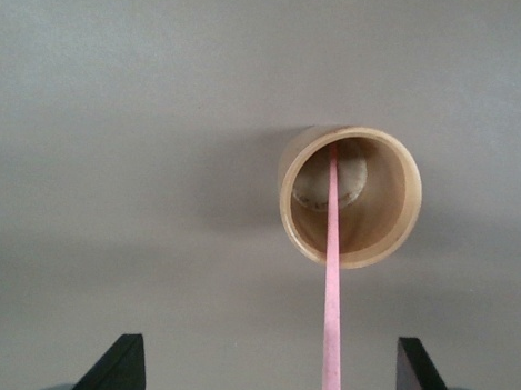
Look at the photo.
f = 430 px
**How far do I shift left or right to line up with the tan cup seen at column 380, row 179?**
right: 69 millimetres

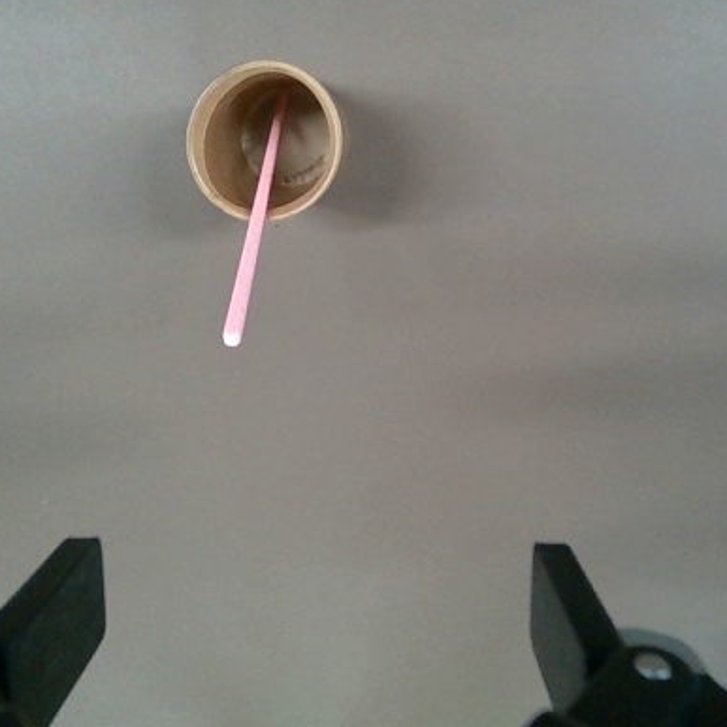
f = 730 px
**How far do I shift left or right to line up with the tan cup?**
left: 75 millimetres

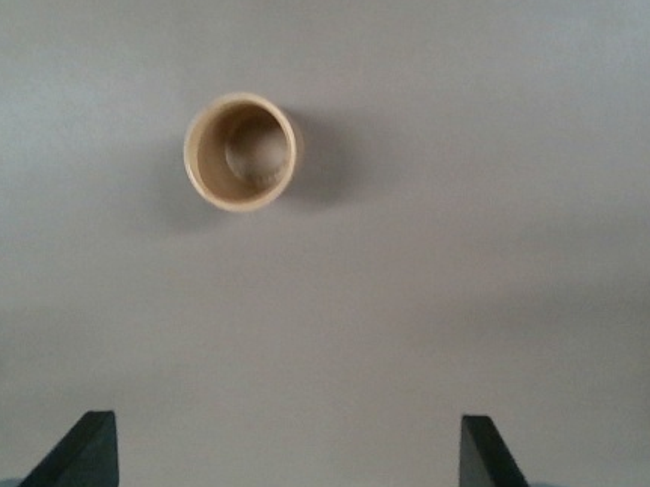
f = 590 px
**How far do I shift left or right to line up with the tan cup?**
left: 66 millimetres

